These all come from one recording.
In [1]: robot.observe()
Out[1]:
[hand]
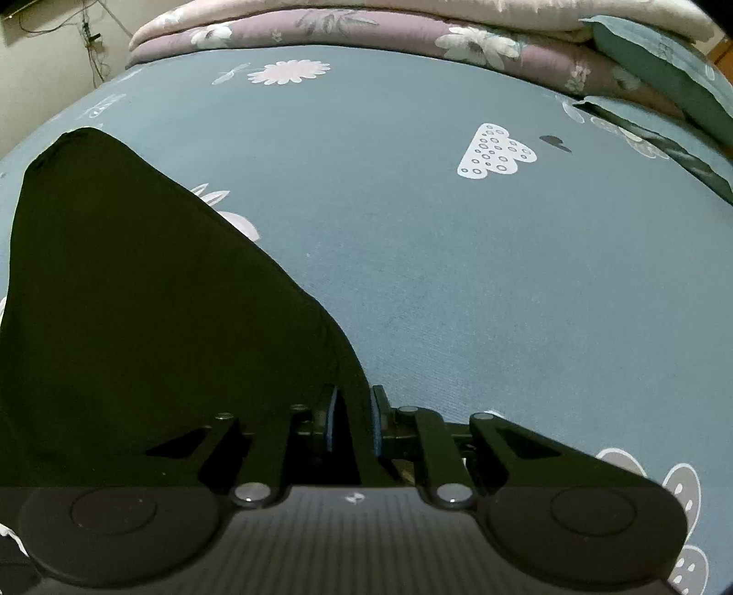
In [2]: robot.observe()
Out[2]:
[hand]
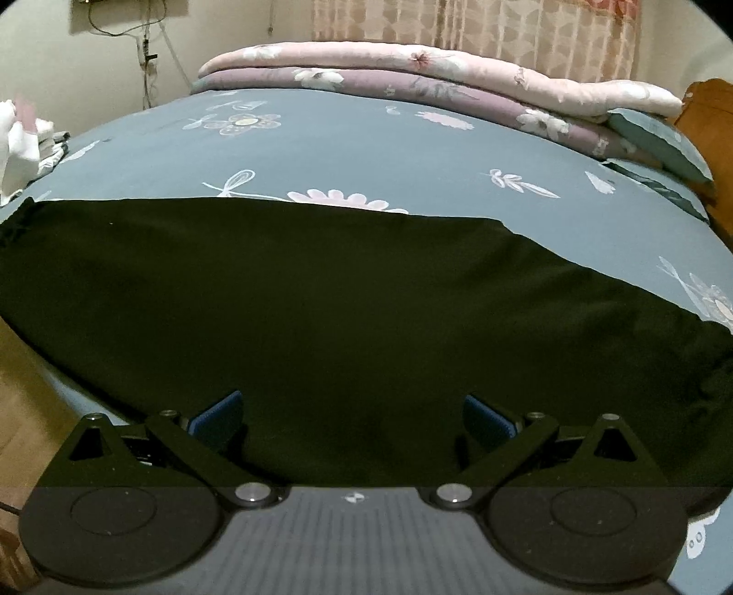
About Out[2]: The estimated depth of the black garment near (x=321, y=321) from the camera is 207 mm.
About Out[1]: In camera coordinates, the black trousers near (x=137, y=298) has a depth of 191 mm.
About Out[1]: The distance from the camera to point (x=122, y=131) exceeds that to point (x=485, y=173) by 138 mm.
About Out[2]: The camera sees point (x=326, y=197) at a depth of 345 mm.
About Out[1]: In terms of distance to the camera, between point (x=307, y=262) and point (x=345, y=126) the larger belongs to point (x=345, y=126).
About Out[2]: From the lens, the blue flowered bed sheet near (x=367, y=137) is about 525 mm away.
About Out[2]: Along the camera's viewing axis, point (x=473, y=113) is 849 mm out.
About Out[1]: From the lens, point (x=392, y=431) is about 92 mm away.
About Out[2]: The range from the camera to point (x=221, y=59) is 1077 mm.
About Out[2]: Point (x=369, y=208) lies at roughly 333 mm from the camera.
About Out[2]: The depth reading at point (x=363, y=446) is 156 mm.
